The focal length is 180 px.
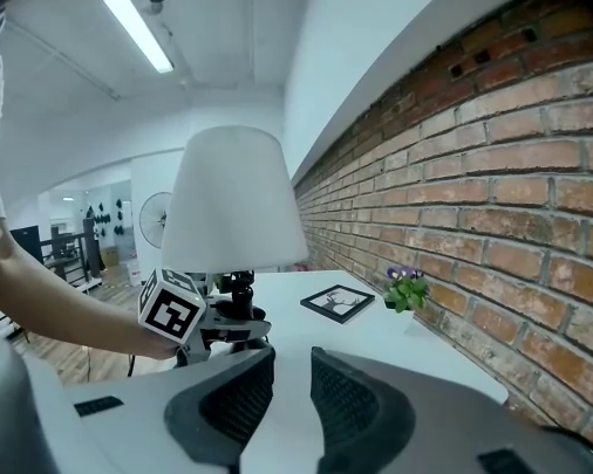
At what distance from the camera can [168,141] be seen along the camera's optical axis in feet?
7.007

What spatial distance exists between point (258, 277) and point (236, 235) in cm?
62.8

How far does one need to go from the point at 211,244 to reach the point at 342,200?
85.2cm

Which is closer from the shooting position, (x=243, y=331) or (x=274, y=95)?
(x=243, y=331)

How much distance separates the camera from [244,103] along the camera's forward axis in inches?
89.03

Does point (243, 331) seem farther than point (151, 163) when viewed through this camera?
No

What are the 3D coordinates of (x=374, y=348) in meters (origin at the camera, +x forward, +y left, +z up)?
(0.308, -0.165, -0.229)

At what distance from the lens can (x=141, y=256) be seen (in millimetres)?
2213

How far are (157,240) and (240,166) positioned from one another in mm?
2499

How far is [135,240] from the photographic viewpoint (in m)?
2.177

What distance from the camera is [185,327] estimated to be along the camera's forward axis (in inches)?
7.00

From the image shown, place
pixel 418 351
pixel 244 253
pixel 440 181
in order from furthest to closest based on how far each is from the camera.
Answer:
pixel 440 181, pixel 418 351, pixel 244 253

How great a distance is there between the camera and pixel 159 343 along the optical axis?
0.181 meters

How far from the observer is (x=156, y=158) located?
213.7 centimetres

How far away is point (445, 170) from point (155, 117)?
3444 millimetres

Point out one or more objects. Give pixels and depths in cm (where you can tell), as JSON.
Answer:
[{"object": "brick wall", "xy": [530, 193]}, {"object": "lamp", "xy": [234, 198], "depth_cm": 16.8}]

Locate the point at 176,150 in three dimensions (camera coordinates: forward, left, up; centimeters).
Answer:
(217.9, 171.0, 129.2)

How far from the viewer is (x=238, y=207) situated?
167 mm
